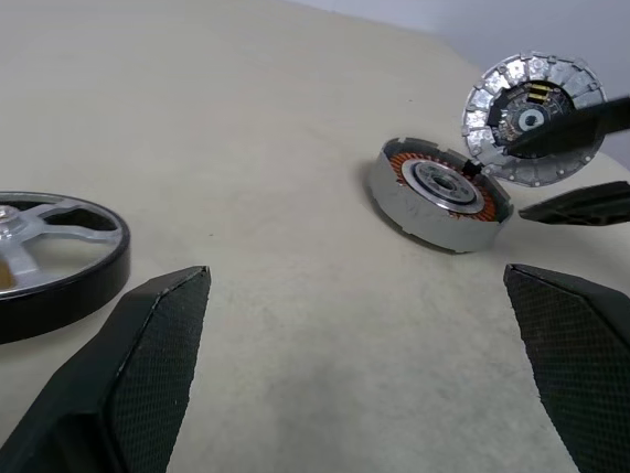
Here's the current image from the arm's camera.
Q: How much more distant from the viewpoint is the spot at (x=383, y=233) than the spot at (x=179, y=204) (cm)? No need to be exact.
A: 4
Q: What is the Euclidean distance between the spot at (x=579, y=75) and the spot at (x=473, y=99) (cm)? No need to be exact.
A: 6
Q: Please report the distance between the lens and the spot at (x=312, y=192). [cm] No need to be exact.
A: 26
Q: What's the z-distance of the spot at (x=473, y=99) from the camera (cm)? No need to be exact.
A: 27
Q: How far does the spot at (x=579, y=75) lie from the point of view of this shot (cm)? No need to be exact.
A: 24
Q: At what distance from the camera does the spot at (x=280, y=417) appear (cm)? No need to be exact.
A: 14
